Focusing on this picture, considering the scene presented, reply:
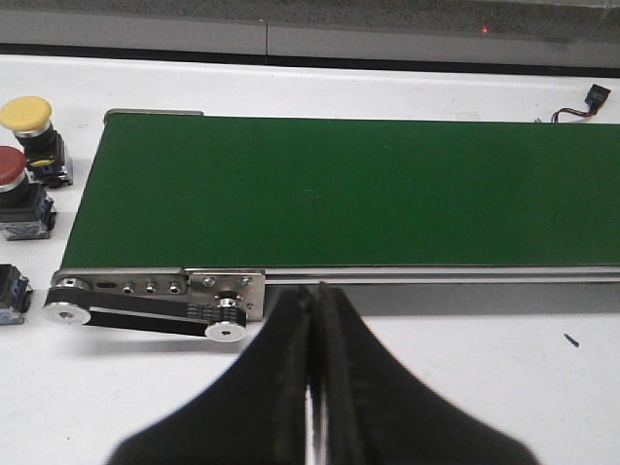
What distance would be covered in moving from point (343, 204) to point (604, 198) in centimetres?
20.7

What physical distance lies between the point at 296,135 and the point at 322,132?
0.074ft

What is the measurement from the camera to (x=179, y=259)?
312 millimetres

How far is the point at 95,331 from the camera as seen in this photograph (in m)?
0.354

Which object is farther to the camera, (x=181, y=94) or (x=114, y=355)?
(x=181, y=94)

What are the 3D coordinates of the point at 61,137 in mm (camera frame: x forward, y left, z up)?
(423, 220, 84)

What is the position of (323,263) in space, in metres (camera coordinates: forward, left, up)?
(0.319, -0.009, -0.020)

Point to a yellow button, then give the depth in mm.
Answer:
(25, 115), 375 mm

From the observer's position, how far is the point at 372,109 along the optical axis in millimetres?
531

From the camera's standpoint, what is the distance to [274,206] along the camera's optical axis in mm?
345

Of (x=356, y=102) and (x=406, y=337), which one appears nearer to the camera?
(x=406, y=337)

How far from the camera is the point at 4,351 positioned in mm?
339

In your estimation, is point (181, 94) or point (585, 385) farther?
point (181, 94)

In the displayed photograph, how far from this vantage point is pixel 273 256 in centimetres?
31.9

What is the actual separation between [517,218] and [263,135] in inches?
8.14

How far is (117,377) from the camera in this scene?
33.6 centimetres

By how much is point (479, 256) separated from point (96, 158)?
0.290 meters

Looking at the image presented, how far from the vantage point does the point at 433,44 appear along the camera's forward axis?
1.847 ft
